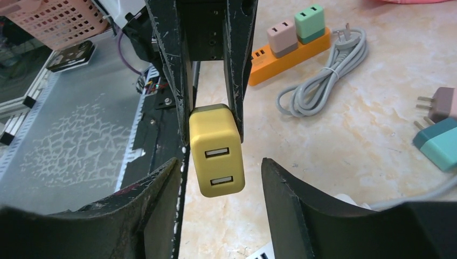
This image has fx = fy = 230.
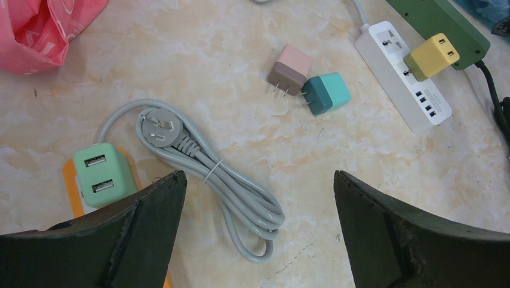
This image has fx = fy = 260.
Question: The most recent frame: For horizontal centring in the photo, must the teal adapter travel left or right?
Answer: Right.

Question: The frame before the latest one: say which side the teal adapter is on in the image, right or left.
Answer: Right.

